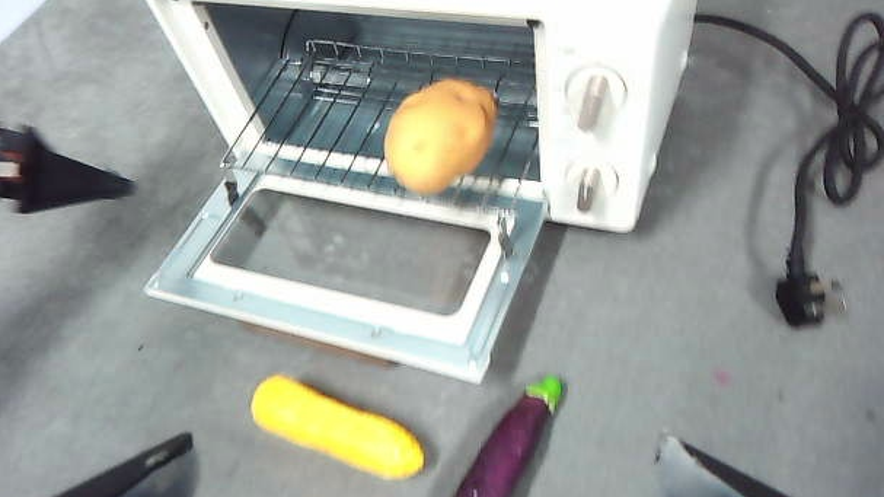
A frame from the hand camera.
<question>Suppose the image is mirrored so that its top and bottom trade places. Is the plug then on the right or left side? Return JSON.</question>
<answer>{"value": "right"}</answer>
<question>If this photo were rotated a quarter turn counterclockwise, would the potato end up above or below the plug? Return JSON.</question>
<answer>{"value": "below"}</answer>
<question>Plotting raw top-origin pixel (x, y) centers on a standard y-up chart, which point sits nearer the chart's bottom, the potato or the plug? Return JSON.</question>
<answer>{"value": "the potato"}</answer>
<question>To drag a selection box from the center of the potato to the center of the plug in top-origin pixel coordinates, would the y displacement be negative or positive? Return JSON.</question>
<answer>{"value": "positive"}</answer>
